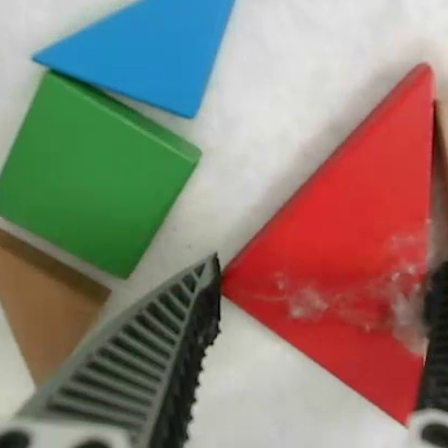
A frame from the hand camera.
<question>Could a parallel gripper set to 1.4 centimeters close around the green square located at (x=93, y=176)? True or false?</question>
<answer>False</answer>
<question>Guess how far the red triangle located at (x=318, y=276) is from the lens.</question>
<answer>~11 centimeters</answer>
